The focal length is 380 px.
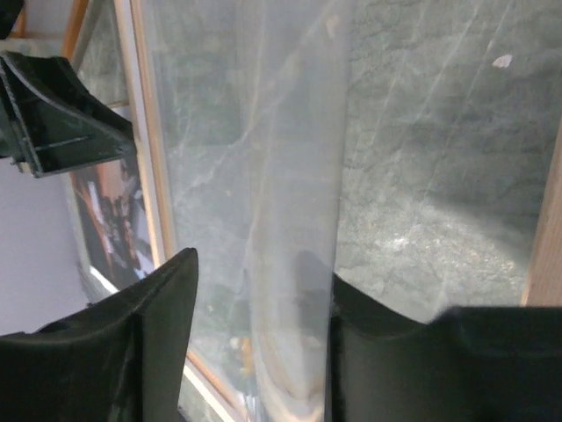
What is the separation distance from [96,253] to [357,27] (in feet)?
2.175

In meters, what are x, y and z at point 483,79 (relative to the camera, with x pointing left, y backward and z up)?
(-0.069, -0.134, 0.045)

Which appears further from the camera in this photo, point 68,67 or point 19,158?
point 68,67

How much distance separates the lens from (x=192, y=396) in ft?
1.520

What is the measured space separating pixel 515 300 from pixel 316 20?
0.480 feet

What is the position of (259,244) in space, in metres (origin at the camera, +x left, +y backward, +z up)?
(0.015, -0.264, -0.023)

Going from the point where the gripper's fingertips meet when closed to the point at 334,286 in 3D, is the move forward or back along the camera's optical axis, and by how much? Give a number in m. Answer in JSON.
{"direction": "back", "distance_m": 0.047}

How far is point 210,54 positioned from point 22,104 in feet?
0.520

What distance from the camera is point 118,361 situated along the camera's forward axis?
2.63 inches

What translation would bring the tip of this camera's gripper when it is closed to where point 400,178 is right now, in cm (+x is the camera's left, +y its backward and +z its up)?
(-6.5, -1.9, 3.2)

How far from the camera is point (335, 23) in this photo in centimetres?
17.3

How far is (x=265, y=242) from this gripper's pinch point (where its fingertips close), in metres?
0.108

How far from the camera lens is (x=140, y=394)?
7.9cm

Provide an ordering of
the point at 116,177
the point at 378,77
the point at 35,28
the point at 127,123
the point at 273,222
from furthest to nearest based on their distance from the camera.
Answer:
the point at 35,28
the point at 116,177
the point at 127,123
the point at 273,222
the point at 378,77

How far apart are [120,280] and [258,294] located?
0.386 metres

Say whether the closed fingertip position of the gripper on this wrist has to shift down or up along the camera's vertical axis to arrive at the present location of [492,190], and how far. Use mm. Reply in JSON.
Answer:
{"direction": "up", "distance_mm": 25}

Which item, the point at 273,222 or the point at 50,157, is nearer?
the point at 273,222

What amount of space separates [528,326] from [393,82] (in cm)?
14.2

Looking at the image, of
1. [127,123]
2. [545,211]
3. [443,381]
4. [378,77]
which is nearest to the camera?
[443,381]

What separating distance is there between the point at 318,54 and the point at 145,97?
19.6 centimetres

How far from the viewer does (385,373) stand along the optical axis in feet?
0.166

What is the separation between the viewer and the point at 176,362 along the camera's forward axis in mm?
111

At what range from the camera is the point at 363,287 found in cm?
20.1

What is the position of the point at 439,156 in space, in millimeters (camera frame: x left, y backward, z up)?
(-62, -152, 21)

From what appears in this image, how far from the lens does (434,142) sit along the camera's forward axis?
0.153m

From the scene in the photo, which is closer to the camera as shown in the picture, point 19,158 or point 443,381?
point 443,381

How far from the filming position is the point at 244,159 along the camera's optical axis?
253 millimetres
